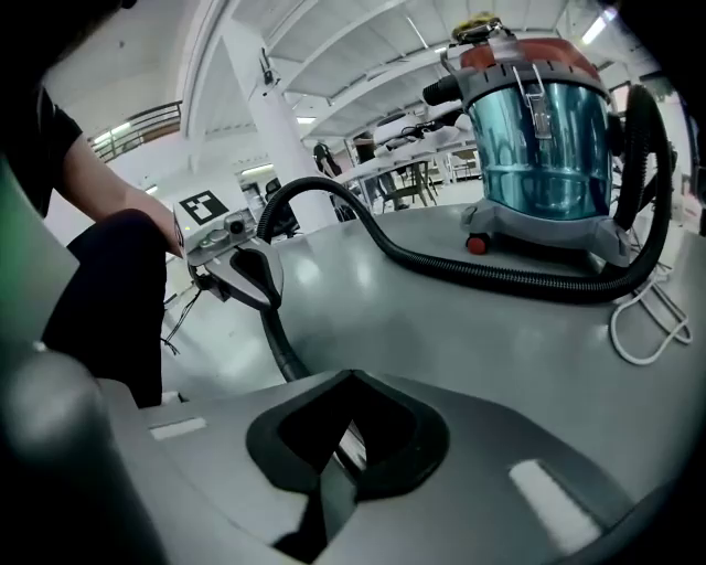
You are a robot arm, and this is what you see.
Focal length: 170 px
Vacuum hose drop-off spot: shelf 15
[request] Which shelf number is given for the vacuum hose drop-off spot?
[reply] The drop-off spot is shelf 15.
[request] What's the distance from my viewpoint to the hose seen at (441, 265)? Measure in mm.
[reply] 296mm
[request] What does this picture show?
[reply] A wide-angle view from a gripper shows a canister vacuum cleaner with a black hose on a grey surface, with a person holding another gripper device at the left.
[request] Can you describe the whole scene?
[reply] A shiny blue-green canister vacuum with a reddish top stands on a grey surface, its ribbed black hose curving across to the left. A person in dark clothing holds a gripper device with a black-and-white marker on it, and the camera's own gripper jaws fill the foreground. Behind them is a bright, white-walled indoor space with a pillar, tables and ceiling lights.
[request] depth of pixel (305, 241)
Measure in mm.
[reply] 1121mm
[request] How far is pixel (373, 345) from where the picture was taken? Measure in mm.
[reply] 238mm
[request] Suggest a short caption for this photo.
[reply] A canister vacuum and its hose seen from a gripper's camera in a bright workspace.
